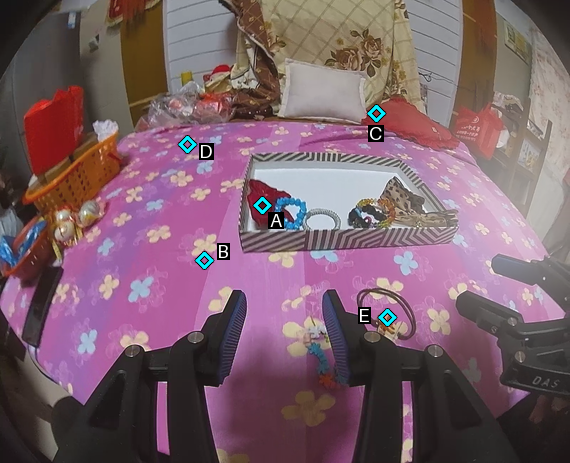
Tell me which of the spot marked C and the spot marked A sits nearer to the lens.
the spot marked A
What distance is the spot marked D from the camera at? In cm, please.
57.4 cm
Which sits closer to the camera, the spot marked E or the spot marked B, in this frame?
the spot marked E
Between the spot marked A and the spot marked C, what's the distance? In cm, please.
82.2 cm
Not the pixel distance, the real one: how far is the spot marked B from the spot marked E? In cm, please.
22.7 cm
